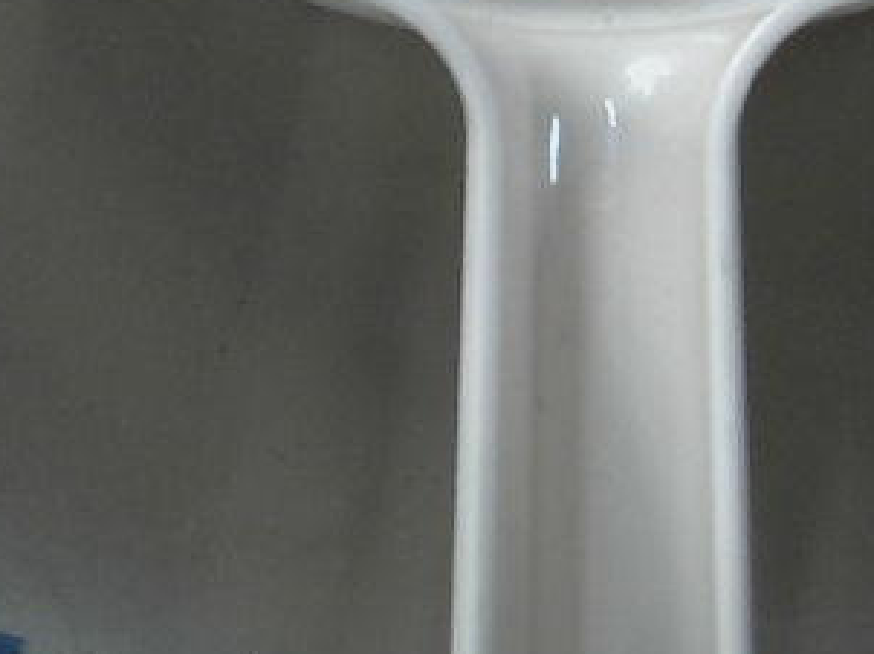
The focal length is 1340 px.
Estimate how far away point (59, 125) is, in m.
0.215
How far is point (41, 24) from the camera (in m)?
0.215
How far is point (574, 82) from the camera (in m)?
0.145
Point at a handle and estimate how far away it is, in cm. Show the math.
Location: (600, 464)
Endpoints: (458, 520), (745, 520)
Size in pixels = 745 - 458 = 287 px
Real size: about 2.9 cm
Distance from the camera = focal length * real size / size in pixels = 1340 * 2.9 / 287 = 13.5 cm
